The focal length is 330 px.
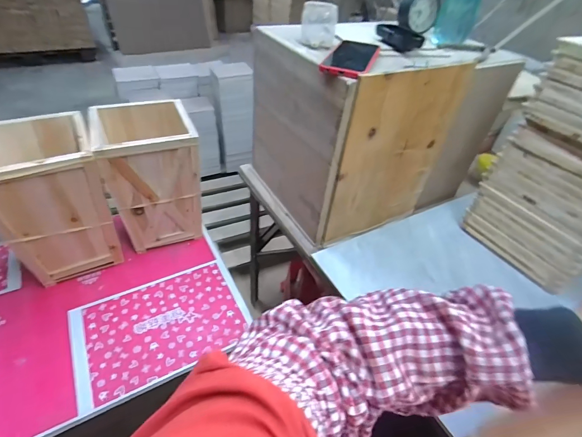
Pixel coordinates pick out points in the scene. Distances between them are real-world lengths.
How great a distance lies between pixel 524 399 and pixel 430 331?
0.222 ft

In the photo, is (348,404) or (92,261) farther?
(92,261)

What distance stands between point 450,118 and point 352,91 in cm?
30.3

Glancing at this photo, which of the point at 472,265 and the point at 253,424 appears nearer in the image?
the point at 253,424

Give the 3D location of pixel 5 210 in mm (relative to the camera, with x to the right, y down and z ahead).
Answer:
(-626, -17, 719)

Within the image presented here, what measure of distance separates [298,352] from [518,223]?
2.264ft

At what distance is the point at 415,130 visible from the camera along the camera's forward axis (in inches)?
25.46

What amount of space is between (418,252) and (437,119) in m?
0.293

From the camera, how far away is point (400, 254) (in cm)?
74.5

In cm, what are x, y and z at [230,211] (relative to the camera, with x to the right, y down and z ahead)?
(-25.7, -3.0, 140.2)

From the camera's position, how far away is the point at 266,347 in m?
0.226

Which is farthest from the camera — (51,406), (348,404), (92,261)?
(92,261)

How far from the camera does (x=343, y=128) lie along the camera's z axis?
555 millimetres

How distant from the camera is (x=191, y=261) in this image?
1027mm

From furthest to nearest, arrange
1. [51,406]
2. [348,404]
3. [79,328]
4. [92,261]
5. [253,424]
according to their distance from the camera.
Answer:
1. [92,261]
2. [79,328]
3. [51,406]
4. [348,404]
5. [253,424]

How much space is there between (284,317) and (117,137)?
3.043 feet

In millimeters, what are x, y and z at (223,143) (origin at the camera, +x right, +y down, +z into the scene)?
(-376, -417, 1815)

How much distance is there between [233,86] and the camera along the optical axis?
1653 millimetres

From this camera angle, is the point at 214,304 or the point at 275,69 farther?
the point at 214,304

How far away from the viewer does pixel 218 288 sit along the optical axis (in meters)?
0.947

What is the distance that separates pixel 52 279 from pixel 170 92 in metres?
1.157

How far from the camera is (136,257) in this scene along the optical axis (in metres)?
1.011

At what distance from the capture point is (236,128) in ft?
5.778
